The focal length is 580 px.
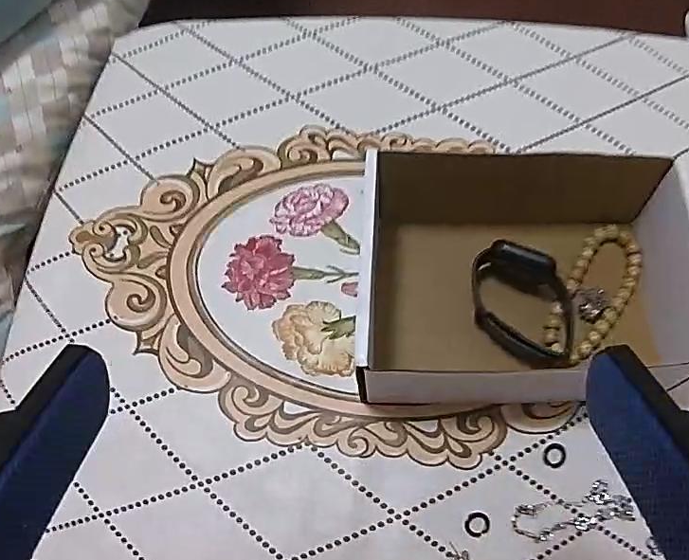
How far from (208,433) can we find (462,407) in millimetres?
141

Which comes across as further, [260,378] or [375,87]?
[375,87]

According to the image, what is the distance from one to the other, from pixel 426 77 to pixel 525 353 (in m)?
0.220

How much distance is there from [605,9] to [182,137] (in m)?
1.059

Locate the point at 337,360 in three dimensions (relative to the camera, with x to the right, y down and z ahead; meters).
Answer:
(-0.004, 0.046, 0.330)

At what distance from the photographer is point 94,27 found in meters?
0.471

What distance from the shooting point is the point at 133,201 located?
1.253 feet

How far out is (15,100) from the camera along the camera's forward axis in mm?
409

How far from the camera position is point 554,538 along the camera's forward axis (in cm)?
28.1

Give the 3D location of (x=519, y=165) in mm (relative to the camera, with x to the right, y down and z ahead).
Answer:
(96, -61, 305)

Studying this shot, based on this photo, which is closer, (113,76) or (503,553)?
(503,553)

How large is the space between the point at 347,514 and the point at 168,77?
346 mm

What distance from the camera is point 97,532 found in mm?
292

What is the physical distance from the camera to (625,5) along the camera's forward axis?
3.504 feet

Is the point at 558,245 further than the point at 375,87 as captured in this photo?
No

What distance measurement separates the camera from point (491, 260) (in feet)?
1.066

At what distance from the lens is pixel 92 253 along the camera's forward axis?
0.366 meters

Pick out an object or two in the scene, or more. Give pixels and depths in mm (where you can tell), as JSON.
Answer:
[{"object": "black wristband", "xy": [516, 304], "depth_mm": 335}, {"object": "beaded bracelet", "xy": [601, 285]}]
